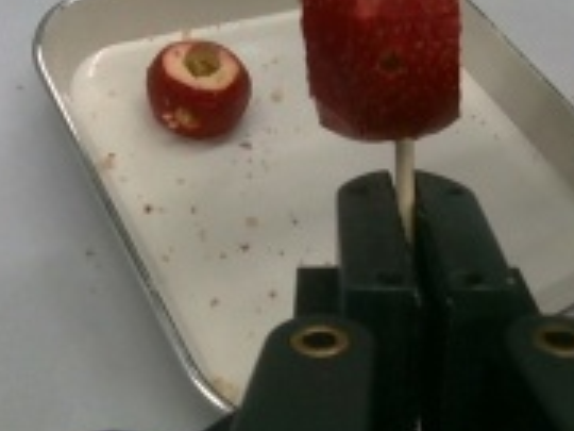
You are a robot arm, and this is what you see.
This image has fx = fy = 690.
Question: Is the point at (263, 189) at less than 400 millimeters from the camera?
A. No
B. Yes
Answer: B. Yes

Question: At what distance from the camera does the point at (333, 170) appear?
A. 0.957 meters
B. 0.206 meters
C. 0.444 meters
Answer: B. 0.206 meters

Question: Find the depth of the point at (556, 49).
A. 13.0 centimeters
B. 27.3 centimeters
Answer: B. 27.3 centimeters

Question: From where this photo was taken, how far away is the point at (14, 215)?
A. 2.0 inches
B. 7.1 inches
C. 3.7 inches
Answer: B. 7.1 inches

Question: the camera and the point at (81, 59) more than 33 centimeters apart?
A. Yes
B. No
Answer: B. No

